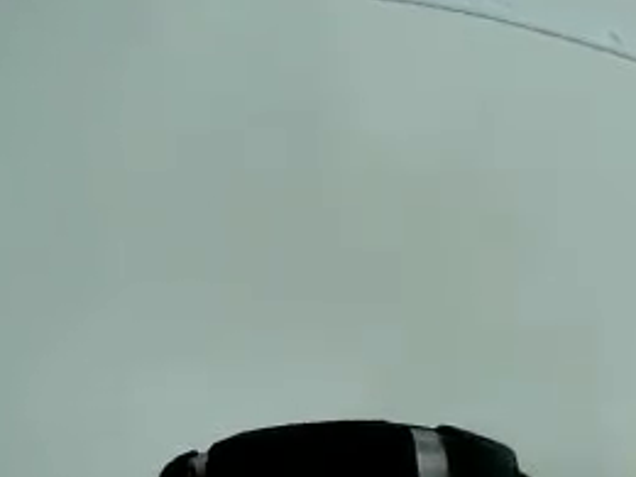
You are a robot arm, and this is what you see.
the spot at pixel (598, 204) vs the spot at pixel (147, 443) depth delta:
4.0 in.
